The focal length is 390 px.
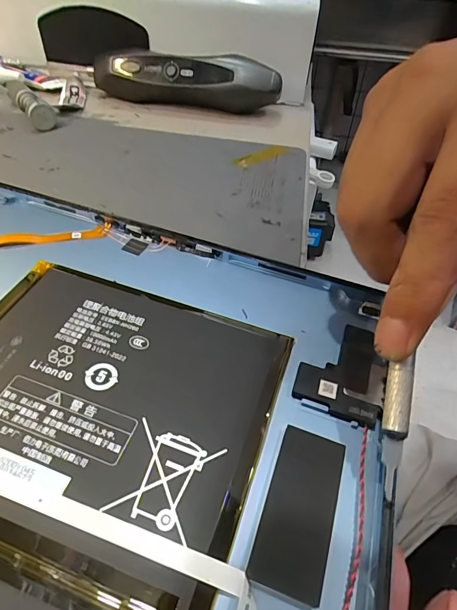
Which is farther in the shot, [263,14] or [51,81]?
[51,81]

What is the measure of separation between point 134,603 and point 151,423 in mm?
47

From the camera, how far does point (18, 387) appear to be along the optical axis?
0.13 metres

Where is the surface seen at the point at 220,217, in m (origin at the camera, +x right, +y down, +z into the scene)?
(-0.004, -0.047, 0.212)

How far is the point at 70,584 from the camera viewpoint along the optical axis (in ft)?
0.32

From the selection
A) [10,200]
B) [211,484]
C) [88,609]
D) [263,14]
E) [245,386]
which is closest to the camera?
[88,609]

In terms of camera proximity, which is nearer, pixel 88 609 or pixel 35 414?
pixel 88 609

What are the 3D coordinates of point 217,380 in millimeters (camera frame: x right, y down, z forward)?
(-4, 27, 139)

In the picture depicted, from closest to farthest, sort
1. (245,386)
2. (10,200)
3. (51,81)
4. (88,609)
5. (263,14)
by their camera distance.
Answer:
(88,609), (245,386), (10,200), (263,14), (51,81)

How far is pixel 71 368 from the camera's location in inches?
5.49

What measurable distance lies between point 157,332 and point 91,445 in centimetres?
4.7

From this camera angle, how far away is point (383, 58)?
1165 millimetres

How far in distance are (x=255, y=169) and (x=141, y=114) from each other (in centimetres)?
12.0

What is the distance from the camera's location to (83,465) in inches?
4.62

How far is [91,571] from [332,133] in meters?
2.14

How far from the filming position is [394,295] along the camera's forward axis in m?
0.12

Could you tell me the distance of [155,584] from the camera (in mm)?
99

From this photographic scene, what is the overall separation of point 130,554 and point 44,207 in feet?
0.55

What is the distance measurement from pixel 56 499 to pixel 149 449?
0.03m

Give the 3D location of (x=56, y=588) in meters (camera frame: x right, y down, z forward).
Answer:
(-0.042, 0.070, 0.097)

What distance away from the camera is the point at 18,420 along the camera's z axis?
12.5cm

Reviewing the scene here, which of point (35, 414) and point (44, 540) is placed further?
point (35, 414)

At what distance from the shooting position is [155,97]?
308mm
